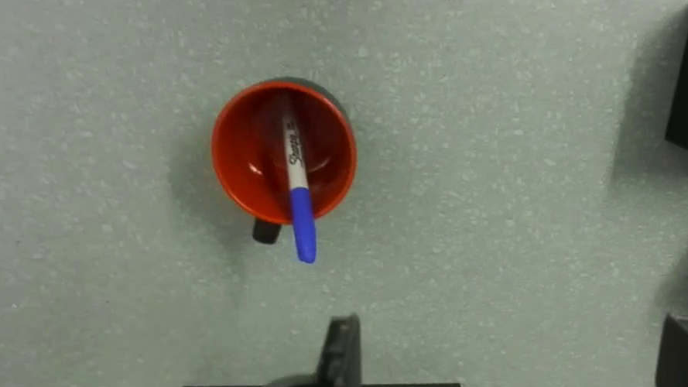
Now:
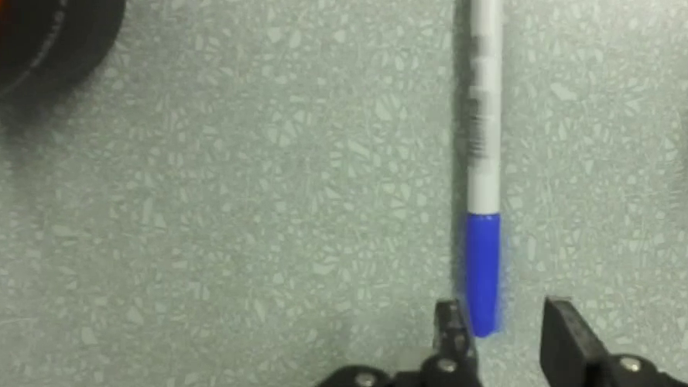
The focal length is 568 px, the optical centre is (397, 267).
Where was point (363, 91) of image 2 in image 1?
[456, 168]
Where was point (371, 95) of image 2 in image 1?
[460, 169]
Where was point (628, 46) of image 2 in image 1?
[579, 139]
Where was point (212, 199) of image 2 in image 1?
[385, 220]
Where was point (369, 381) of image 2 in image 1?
on the gripper
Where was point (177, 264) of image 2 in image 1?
[368, 251]
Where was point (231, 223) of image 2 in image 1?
[394, 231]
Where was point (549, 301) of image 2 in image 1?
moved
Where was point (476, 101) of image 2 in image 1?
moved
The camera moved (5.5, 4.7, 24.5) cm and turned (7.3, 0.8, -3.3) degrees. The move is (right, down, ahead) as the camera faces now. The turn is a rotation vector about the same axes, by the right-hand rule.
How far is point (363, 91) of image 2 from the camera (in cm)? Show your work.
In image 1: (456, 168)
Lens distortion: small
Corrected for the turn = (456, 168) rotated by (-7.3, -0.8, 3.3) degrees = (451, 245)
Disparity in y = 245 - 91 = 154 px
Pixels from centre = 245 - 267 = -22 px
Depth = (focal length * move down - pixels from centre * move ahead) / disparity = (568 * 4.7 - (-22) * 24.5) / 154 = (2669.6 - (-539)) / 154 = 3208.6 / 154 = 20.8 cm
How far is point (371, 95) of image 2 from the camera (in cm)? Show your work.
In image 1: (460, 169)
Lens distortion: small
Corrected for the turn = (460, 169) rotated by (-7.3, -0.8, 3.3) degrees = (455, 246)
Disparity in y = 246 - 95 = 151 px
Pixels from centre = 246 - 267 = -21 px
Depth = (focal length * move down - pixels from centre * move ahead) / disparity = (568 * 4.7 - (-21) * 24.5) / 151 = (2669.6 - (-514.5)) / 151 = 3184.1 / 151 = 21.1 cm
